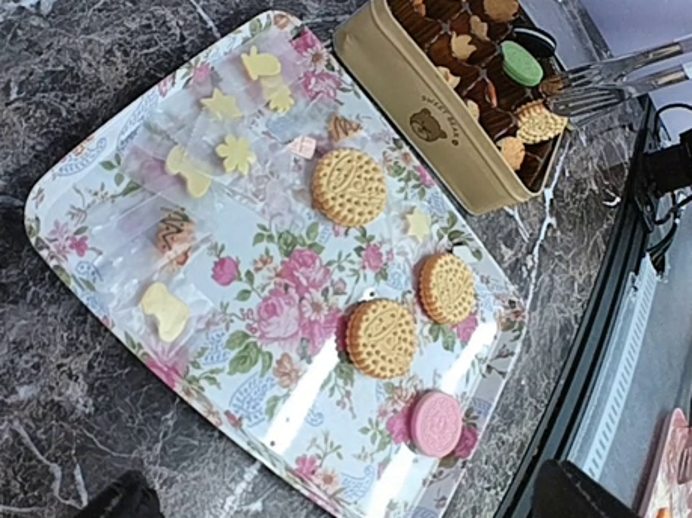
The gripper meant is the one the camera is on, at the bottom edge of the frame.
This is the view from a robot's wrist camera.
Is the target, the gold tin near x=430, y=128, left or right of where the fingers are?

right

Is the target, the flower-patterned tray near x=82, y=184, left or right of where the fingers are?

left

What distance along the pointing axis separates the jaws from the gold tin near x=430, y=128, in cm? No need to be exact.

29 cm

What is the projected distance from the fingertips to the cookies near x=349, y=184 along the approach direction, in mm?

223 mm

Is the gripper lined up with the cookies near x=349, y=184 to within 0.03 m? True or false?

true

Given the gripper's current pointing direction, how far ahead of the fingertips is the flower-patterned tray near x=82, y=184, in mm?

150 mm

